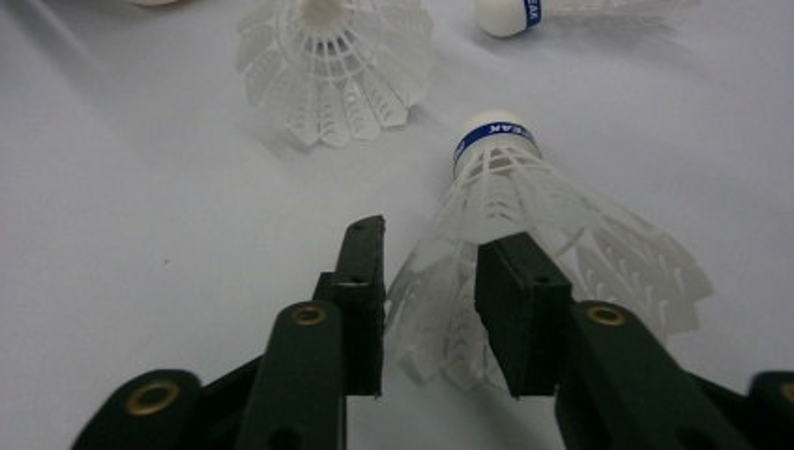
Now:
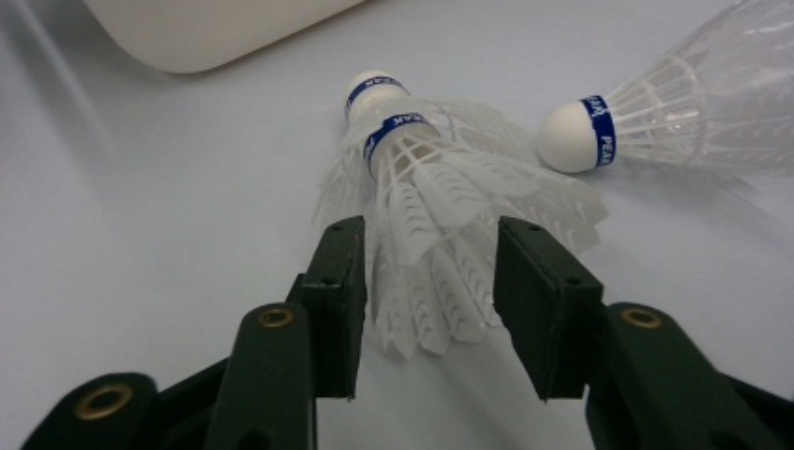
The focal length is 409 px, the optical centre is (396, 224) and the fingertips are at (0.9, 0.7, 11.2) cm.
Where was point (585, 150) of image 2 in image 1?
[517, 15]
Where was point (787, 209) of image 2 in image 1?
[704, 42]
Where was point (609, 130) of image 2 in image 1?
out of view
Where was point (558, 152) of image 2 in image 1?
[495, 20]
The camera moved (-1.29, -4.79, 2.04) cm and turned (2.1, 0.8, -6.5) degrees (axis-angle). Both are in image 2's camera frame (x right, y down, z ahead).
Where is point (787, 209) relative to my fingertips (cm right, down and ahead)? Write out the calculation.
Match in image 1: (704, 42)
Lens distortion: small
Without the rotation = (704, 42) rotated by (-2.1, -0.8, 6.5) degrees = (708, 96)
Shift in y = 96 - 209 = -113 px
Pixels from centre = 96 - 224 = -128 px
Depth = (focal length × move down - pixels from centre × move ahead) / shift = (409 × (-4.79) - (-128) × 2.04) / (-113) = (-1959.11 - (-261.12)) / (-113) = -1697.99 / (-113) = 15.0 cm
Right of the camera ≈ 14.5 cm
Down from the camera ≈ -0.6 cm
Offset = (right, down, depth) - fingertips = (14.5, -0.6, 15.0) - (0.9, 0.7, 11.2) = (13.6, -1.3, 3.8) cm
Would closing now pinch that exact spot? no
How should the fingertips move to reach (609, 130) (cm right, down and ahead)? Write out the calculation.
Match in image 1: out of view, so can't triangulate
Estimated depth ≈ 13.6 cm
Right of the camera = (x - centre x) × depth / focal length = (609 - 396) × 13.6 / 409 = 7.1 cm
Down from the camera = (y - centre y) × depth / focal length = (130 - 224) × 13.6 / 409 = -3.1 cm
Offset = (right, down, depth) - fingertips = (7.1, -3.1, 13.6) - (0.9, 0.7, 11.2) = (6.2, -3.8, 2.4) cm
Would closing now pinch that exact spot? no
